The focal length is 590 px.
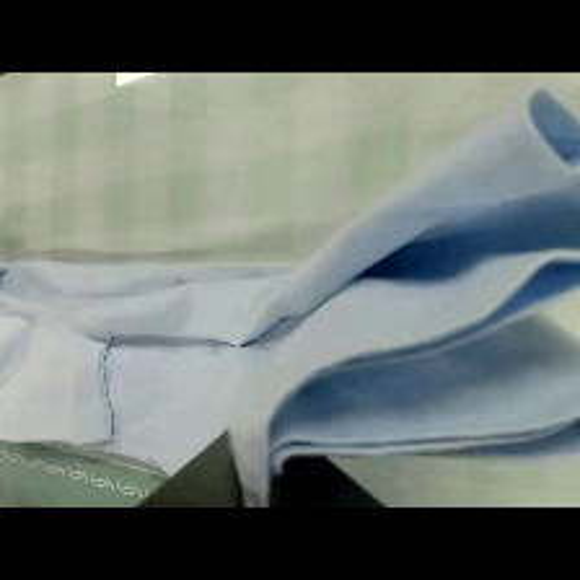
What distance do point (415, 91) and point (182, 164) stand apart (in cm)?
18.6

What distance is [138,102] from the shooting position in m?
0.482

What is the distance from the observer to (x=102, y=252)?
0.508 meters

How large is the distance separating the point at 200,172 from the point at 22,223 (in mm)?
240

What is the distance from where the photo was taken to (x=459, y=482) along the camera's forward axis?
1.057 ft

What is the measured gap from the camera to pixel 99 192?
51.2cm

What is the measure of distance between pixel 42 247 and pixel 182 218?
184 mm

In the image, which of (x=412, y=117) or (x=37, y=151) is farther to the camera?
(x=37, y=151)

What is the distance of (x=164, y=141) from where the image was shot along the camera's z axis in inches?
18.27

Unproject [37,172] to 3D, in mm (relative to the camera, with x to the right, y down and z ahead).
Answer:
(-206, -144, 571)

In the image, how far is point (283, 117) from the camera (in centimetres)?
39.1

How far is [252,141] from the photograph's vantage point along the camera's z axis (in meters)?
0.408

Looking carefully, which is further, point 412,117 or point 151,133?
point 151,133

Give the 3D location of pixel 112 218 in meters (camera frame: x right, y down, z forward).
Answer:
(-0.117, -0.087, 0.500)

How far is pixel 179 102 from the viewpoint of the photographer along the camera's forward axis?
1.484 feet

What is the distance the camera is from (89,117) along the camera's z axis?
1.713 ft

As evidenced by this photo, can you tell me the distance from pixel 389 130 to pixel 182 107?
0.178 metres

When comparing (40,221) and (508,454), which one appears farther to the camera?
(40,221)

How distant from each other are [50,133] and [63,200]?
0.228 ft

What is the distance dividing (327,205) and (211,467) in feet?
0.823

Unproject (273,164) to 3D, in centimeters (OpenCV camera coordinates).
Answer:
(1.4, -10.6, 39.7)
